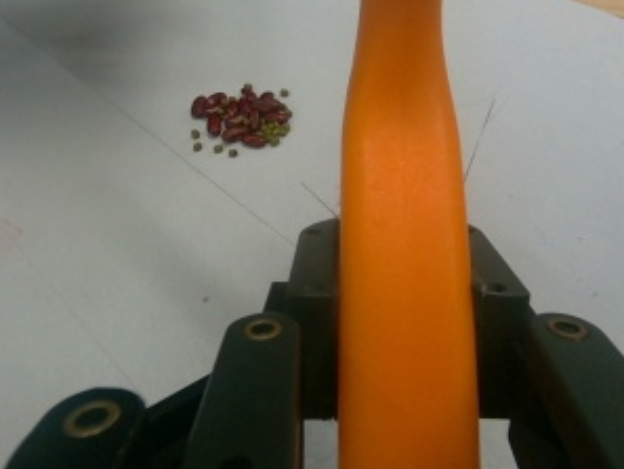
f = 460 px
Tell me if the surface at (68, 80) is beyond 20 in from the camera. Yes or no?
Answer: no
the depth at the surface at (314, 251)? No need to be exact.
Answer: 4 in
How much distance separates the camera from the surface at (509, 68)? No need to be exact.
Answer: 11 in
